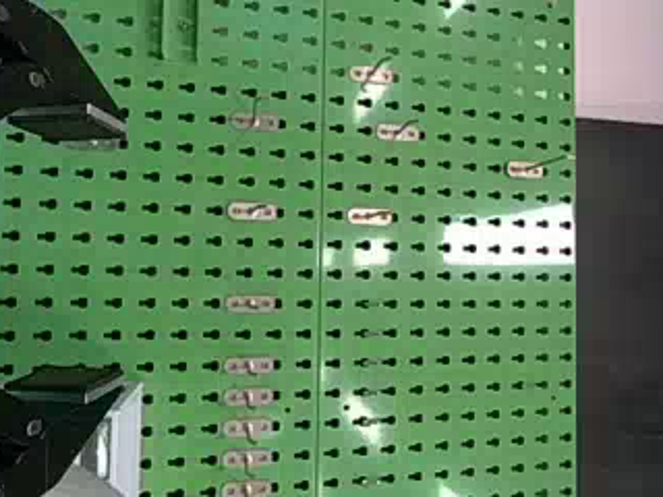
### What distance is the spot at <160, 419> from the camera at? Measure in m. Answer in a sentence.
I'd estimate 0.68 m.

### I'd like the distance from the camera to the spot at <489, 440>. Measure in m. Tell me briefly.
Looks like 0.81 m.

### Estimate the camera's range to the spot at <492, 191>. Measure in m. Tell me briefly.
Maybe 0.82 m.

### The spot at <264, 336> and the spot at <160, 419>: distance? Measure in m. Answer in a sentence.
My estimate is 0.20 m.

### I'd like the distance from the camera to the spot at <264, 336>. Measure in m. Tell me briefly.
0.72 m or so.

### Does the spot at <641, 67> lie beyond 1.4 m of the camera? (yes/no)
No

